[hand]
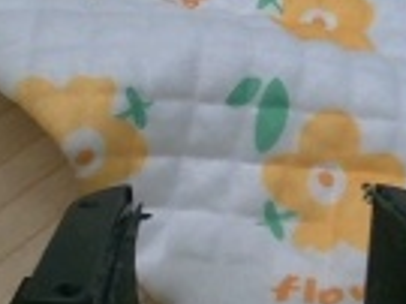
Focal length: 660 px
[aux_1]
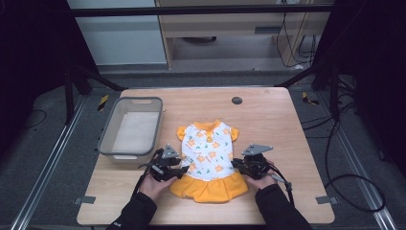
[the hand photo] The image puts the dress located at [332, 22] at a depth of 15.5 cm.
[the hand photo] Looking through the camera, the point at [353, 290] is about 11.0 cm away.
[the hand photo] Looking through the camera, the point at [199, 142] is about 13.0 cm away.
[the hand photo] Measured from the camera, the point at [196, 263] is 12.5 cm away.
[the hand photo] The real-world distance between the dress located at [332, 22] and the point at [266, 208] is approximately 5.1 cm.
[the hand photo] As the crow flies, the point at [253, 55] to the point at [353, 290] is 5.2 cm.
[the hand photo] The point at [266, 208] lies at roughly 13.1 cm from the camera.
